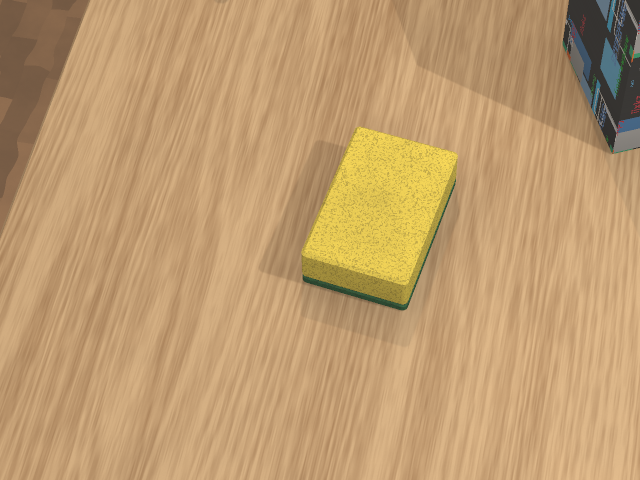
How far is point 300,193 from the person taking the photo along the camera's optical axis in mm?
1064

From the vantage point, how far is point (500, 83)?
1111 millimetres

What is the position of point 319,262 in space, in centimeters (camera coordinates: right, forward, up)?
(0.0, 100.1, -1.3)

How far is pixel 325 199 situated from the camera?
3.359 ft

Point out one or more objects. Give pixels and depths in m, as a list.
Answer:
- sponge [379,218]: 1.014 m

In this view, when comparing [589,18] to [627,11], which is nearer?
[627,11]

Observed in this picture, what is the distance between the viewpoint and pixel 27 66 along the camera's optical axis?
6.745 feet

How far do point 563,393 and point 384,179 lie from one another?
170mm

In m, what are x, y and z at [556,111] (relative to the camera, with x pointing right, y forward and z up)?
(0.154, 1.097, 0.084)

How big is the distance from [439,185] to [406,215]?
0.099 ft

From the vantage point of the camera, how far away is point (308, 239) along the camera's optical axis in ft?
3.304

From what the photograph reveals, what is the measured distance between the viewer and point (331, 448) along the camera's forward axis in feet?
3.160

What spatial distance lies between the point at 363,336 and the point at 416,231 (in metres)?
0.070

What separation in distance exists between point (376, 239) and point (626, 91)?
0.584 ft

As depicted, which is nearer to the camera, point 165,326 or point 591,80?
point 165,326

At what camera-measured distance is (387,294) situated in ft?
3.293

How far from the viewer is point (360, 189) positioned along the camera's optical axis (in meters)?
1.026
